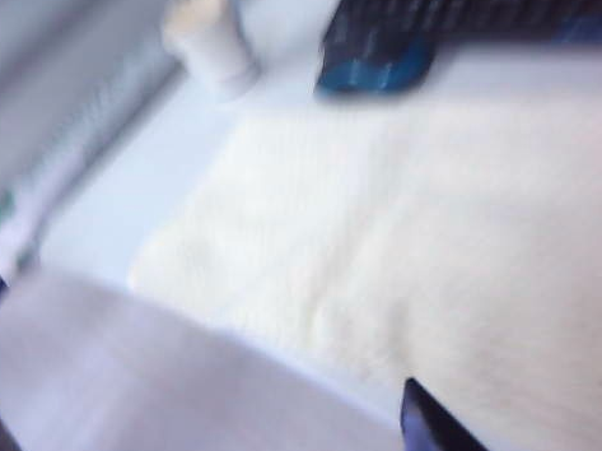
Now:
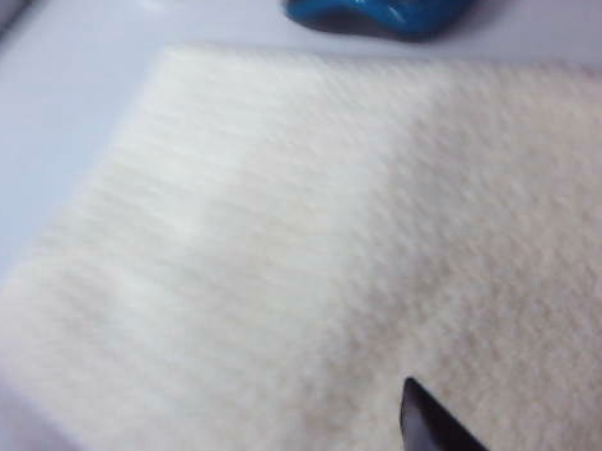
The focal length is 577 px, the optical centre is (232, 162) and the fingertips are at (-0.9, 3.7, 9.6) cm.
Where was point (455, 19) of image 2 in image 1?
[415, 81]
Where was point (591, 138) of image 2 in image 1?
[483, 133]
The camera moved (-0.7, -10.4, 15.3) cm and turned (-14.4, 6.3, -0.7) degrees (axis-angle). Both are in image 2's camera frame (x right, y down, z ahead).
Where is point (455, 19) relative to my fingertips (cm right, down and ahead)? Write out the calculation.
In image 1: (415, 81)
Lens distortion: small
Corrected for the turn = (415, 81) rotated by (14.4, -6.3, 0.7) degrees = (359, -69)
Shift in x = 359 - 455 = -96 px
Pixels from centre = 359 - 232 = 127 px
Depth = (focal length × move right - pixels from centre × move ahead) / shift = (577 × (-0.7) - 127 × 15.3) / (-96) = (-403.9 - 1943.1) / (-96) = -2347 / (-96) = 24.4 cm
Right of the camera = (x - centre x) × depth / focal length = (455 - 232) × 24.4 / 577 = 9.4 cm
Down from the camera = (y - centre y) × depth / focal length = (19 - 162) × 24.4 / 577 = -6.0 cm
Offset = (right, down, depth) - fingertips = (9.4, -6.0, 24.4) - (-0.9, 3.7, 9.6) = (10.3, -9.7, 14.8) cm
Between the fingers? no
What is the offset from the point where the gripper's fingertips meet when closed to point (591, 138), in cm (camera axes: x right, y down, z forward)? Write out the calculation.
In image 1: (483, 133)
Lens distortion: small
Corrected for the turn = (483, 133) rotated by (14.4, -6.3, 0.7) degrees = (421, -10)
Shift in x = 421 - 591 = -170 px
Pixels from centre = 421 - 232 = 189 px
Depth = (focal length × move right - pixels from centre × move ahead) / shift = (577 × (-0.7) - 189 × 15.3) / (-170) = (-403.9 - 2891.7) / (-170) = -3295.6 / (-170) = 19.4 cm
Right of the camera = (x - centre x) × depth / focal length = (591 - 232) × 19.4 / 577 = 12.1 cm
Down from the camera = (y - centre y) × depth / focal length = (138 - 162) × 19.4 / 577 = -0.8 cm
Offset = (right, down, depth) - fingertips = (12.1, -0.8, 19.4) - (-0.9, 3.7, 9.6) = (13.0, -4.5, 9.8) cm
Between the fingers? no
